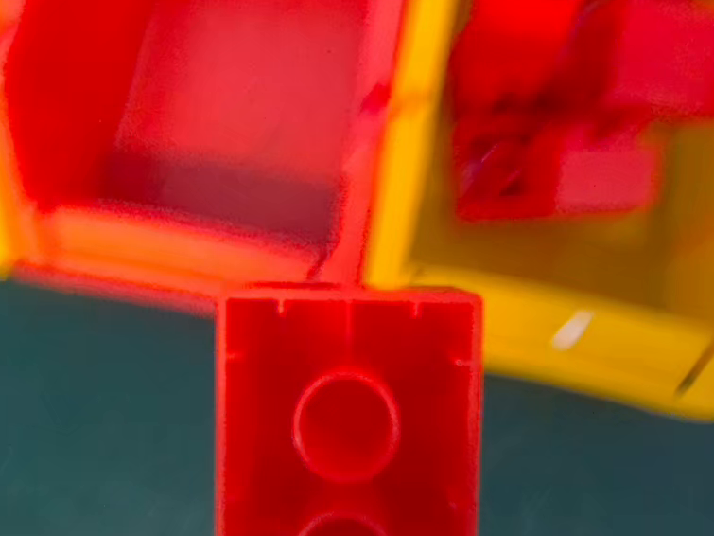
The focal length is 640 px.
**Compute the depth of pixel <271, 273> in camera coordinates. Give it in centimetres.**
Pixel <271, 273> sits about 20.2 cm away.

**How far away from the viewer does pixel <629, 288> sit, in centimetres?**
It's 24.3 cm away.

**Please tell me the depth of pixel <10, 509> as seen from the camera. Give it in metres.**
That's 0.222 m.

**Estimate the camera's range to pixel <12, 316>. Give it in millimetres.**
Approximately 237 mm.

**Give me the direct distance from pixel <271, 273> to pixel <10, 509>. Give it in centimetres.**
They're about 13.0 cm apart.

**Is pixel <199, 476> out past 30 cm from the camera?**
No.

